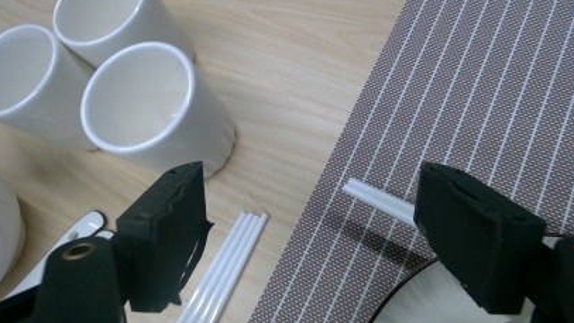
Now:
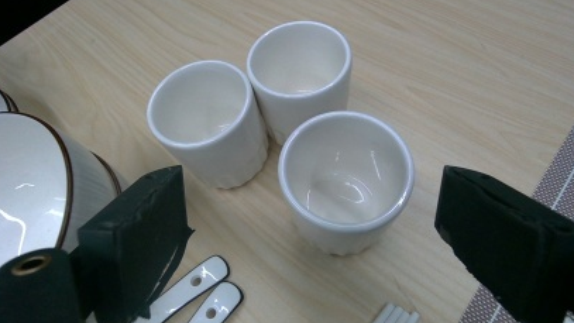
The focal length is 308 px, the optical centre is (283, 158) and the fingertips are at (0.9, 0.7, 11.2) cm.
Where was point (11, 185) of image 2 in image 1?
out of view
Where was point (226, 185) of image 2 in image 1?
[93, 146]
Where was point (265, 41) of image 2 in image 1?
out of view
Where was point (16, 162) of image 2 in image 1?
out of view
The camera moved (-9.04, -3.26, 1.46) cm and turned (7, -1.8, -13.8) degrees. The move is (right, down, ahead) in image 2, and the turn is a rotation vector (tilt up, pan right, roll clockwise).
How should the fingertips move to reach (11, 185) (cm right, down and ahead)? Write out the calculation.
Match in image 1: out of view, so can't triangulate
Depth ≈ 16.1 cm
Right of the camera ≈ -14.4 cm
Down from the camera ≈ 1.4 cm
From the fingertips = (right, down, depth) - fingertips = (-14.4, 1.4, 16.1) - (0.9, 0.7, 11.2) = (-15.3, 0.7, 4.9) cm
Would the fingertips close on that exact spot? no
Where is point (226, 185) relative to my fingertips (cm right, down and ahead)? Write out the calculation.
Match in image 1: (93, 146)
Lens distortion: small
With the camera's turn undone = (93, 146) rotated by (-7, 1.8, 13.8) degrees = (111, 140)
Parallax in x = 111 - 226 = -115 px
Pixels from centre = 111 - 283 = -172 px
Depth = (focal length × move right - pixels from centre × move ahead) / parallax = (308 × (-9.04) - (-172) × 1.46) / (-115) = (-2784.32 - (-251.12)) / (-115) = -2533.2 / (-115) = 22.0 cm
Right of the camera = (x - centre x) × depth / focal length = (226 - 283) × 22.0 / 308 = -4.1 cm
Down from the camera = (y - centre y) × depth / focal length = (185 - 158) × 22.0 / 308 = 1.9 cm
From the fingertips = (right, down, depth) - fingertips = (-4.1, 1.9, 22.0) - (0.9, 0.7, 11.2) = (-5.0, 1.2, 10.8) cm
Would the fingertips close on that exact spot? no
